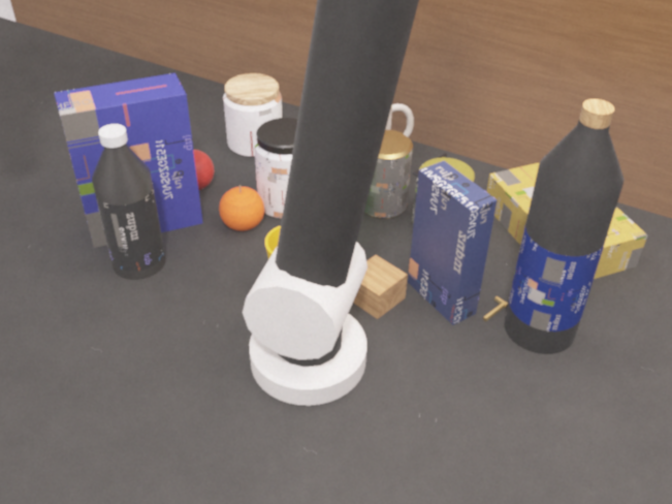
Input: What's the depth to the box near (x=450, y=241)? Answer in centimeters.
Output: 87.5
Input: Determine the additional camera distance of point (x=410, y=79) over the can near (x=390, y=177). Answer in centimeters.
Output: 44.0
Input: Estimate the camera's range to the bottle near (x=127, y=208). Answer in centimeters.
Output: 91.9
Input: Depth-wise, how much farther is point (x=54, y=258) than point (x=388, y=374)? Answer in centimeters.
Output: 14.7
